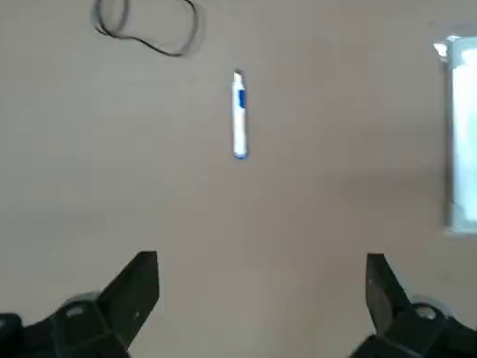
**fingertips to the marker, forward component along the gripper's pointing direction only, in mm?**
401 millimetres

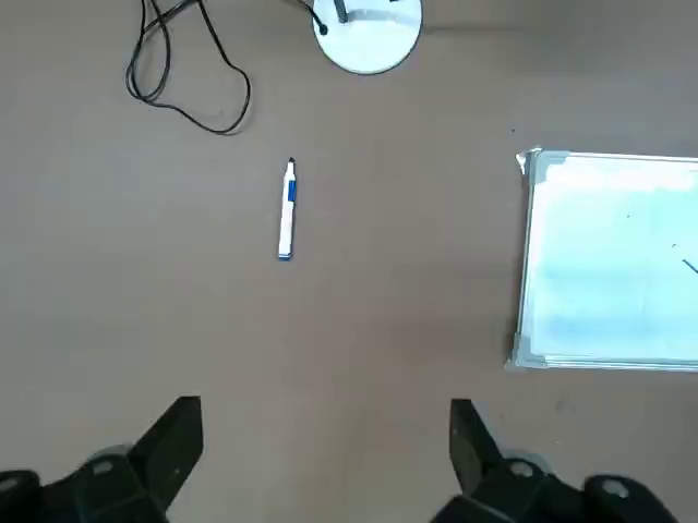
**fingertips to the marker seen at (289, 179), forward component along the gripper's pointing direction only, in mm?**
422 millimetres

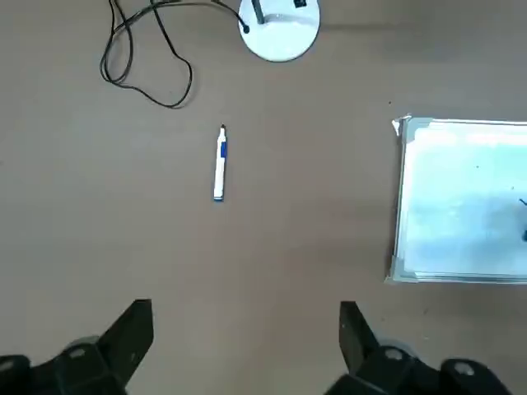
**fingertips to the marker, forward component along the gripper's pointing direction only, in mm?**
427 millimetres

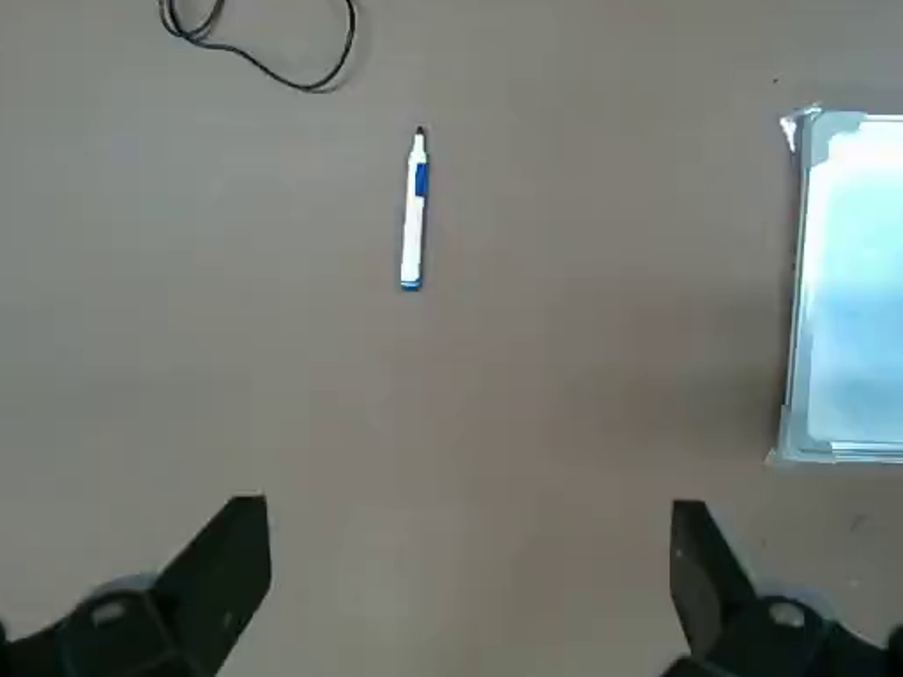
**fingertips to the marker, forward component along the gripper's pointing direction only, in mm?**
431 millimetres

